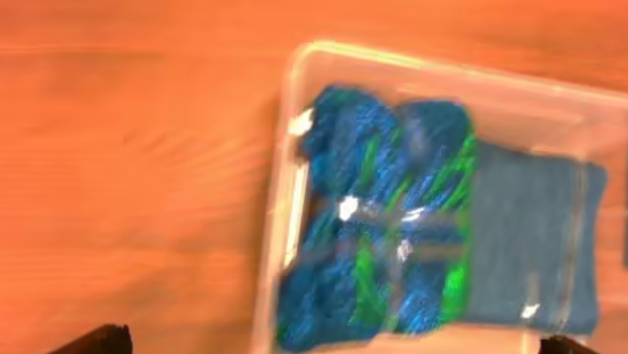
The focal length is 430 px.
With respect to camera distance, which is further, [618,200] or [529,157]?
[618,200]

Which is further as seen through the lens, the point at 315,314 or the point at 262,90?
the point at 262,90

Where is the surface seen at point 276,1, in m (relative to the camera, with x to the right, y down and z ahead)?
(-0.042, -0.196, 0.496)

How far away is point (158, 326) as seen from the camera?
0.43 metres

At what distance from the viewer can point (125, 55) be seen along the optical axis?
46.6 cm

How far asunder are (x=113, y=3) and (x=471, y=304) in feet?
1.58

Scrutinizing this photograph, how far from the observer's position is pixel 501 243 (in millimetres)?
416

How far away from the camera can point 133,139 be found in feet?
1.49

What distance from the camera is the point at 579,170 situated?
0.45 metres

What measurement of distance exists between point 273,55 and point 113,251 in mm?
265

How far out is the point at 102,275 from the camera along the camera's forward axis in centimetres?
42.9

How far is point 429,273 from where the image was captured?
36.2 centimetres

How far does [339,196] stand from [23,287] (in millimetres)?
320

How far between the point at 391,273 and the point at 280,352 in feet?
0.38

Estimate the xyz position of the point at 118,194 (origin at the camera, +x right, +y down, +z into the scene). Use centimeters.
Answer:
(-19.6, 1.8, 44.3)

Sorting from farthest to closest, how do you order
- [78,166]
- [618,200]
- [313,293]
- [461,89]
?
1. [618,200]
2. [78,166]
3. [461,89]
4. [313,293]

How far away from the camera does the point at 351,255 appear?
1.118 ft

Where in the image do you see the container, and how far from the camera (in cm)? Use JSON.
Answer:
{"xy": [493, 80], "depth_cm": 36.8}
